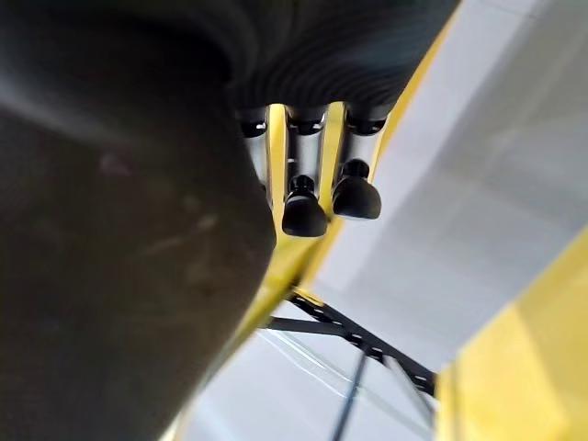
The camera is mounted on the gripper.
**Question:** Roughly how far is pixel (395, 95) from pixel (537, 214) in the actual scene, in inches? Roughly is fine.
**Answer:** 29

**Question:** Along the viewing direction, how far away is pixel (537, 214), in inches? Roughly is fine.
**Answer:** 24

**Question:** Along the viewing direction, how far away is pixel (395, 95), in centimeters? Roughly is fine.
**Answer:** 8

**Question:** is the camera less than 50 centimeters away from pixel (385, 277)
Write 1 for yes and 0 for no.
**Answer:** 0

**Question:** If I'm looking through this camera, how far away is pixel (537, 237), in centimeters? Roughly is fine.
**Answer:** 64

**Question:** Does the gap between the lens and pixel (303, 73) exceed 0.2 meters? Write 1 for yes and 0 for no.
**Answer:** 0

